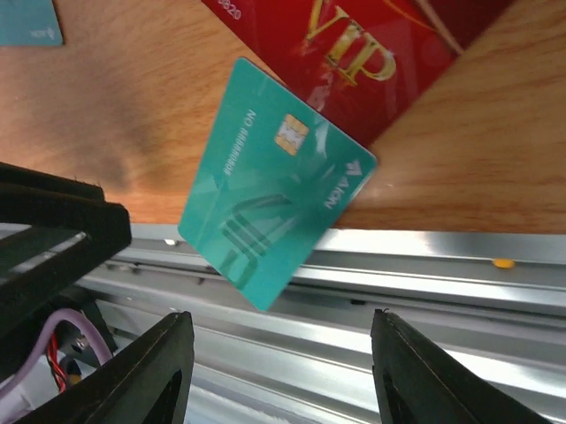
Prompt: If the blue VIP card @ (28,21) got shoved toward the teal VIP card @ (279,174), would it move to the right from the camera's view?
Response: yes

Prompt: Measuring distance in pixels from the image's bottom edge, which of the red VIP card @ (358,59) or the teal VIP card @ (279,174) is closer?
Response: the teal VIP card

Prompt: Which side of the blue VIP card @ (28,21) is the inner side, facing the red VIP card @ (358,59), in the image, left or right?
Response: right

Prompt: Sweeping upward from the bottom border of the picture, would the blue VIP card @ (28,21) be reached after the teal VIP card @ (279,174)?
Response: yes

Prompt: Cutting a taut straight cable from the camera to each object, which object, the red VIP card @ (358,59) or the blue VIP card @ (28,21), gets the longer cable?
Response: the blue VIP card

